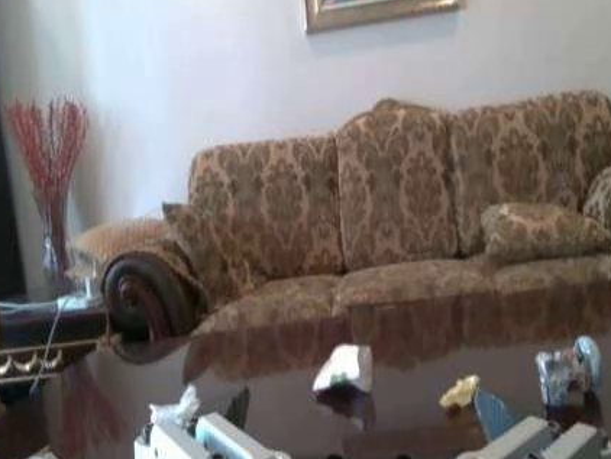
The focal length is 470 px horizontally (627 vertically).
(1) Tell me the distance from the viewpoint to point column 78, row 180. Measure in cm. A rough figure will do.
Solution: 280
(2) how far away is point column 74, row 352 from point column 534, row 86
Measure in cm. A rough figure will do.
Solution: 236
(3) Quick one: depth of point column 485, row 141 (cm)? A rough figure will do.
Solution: 216
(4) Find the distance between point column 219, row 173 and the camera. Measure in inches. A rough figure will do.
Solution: 93
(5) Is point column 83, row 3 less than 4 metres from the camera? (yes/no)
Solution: yes
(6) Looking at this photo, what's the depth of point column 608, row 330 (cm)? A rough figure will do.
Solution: 87
